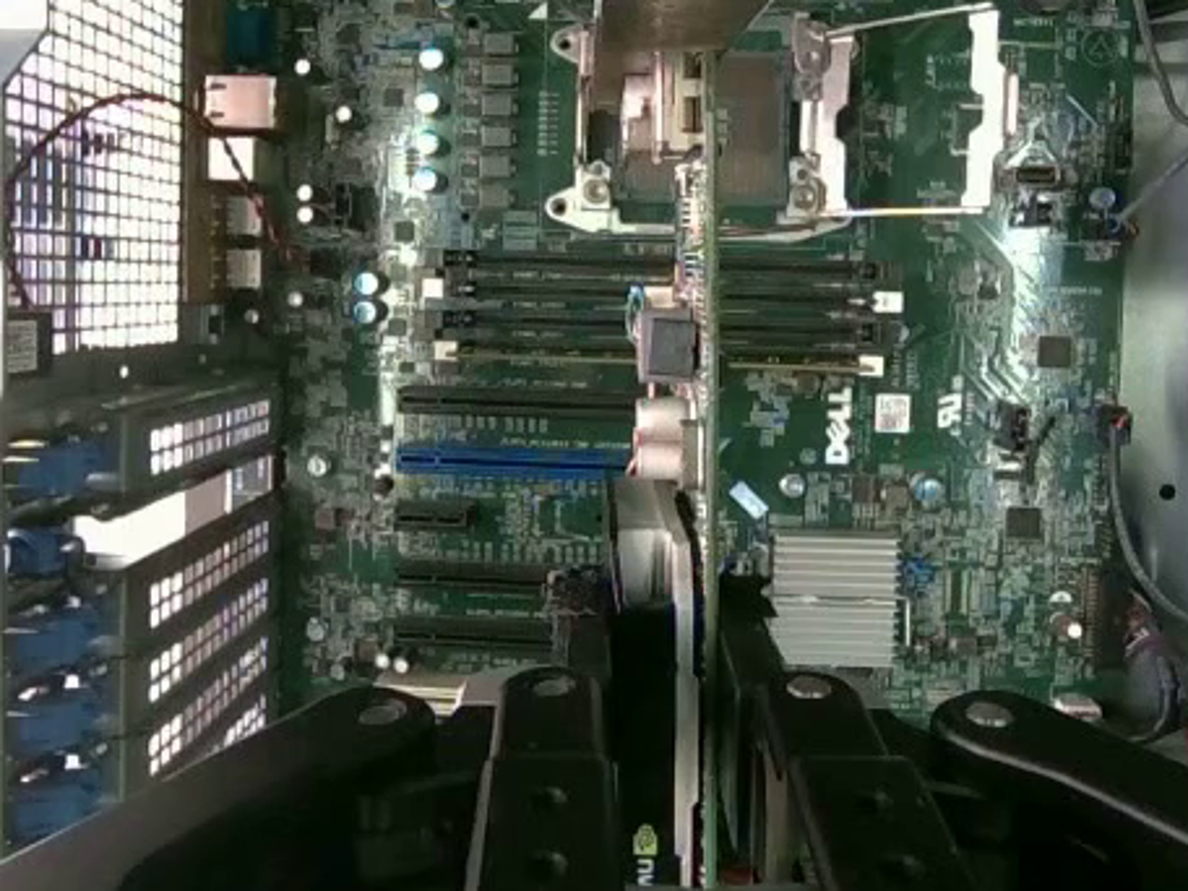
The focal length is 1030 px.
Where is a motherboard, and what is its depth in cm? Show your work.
Location: (905, 144)
Endpoints: (240, 276), (1118, 294)
Span in pixels = √((1118 - 240)² + (294 - 276)²) = 878 px
Real span ≈ 29.4 cm
Distance = focal length · real span / span in pixels = 1030 · 29.4 / 878 = 34.5 cm
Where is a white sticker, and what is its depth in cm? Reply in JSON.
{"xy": [894, 407], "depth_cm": 34.7}
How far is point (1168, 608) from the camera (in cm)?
34.3
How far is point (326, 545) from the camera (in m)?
0.362
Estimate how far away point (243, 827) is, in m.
0.083
